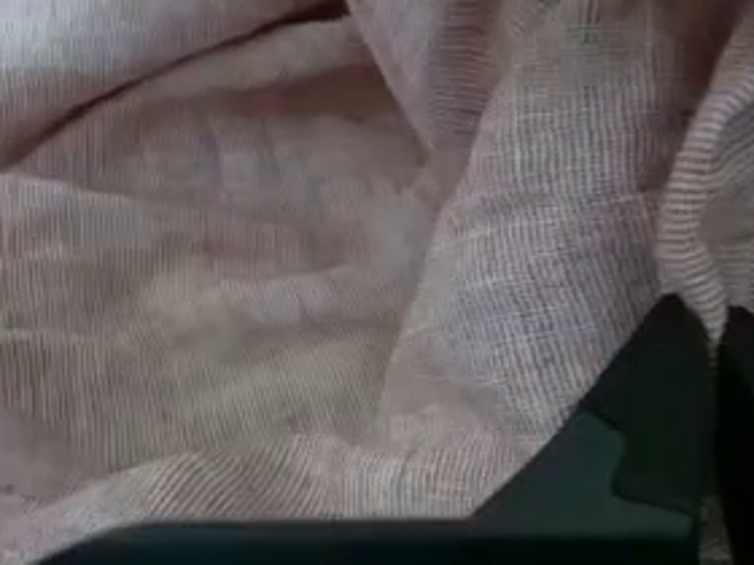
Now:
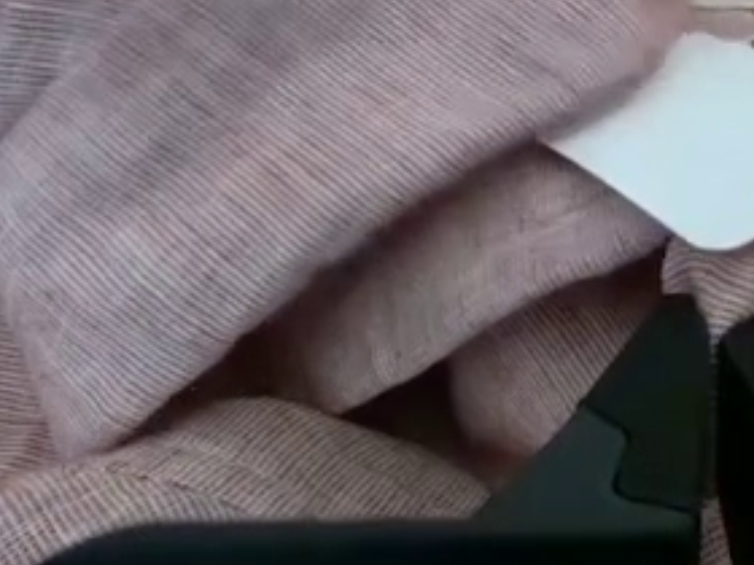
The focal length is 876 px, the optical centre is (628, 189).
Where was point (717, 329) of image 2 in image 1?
on the gripper
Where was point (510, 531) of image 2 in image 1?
on the gripper
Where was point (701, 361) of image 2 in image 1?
on the gripper
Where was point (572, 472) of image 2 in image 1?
on the gripper
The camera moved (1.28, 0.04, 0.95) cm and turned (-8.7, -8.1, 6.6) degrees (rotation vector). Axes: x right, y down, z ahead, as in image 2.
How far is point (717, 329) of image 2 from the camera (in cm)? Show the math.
In image 1: it moves with the camera, so can't triangulate
Depth ~ 10.1 cm
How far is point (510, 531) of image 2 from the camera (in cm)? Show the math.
In image 1: it moves with the camera, so can't triangulate
Depth ~ 3.6 cm
